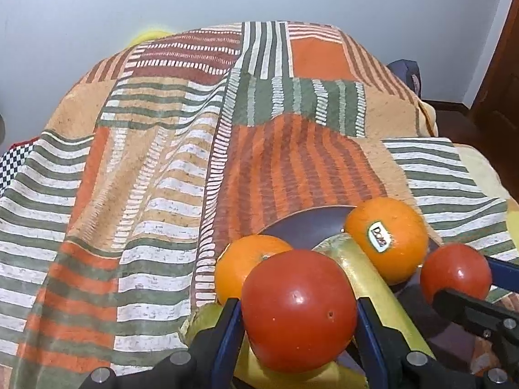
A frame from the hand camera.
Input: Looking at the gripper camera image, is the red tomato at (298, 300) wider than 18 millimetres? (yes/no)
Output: yes
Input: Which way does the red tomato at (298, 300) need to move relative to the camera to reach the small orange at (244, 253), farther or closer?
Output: farther
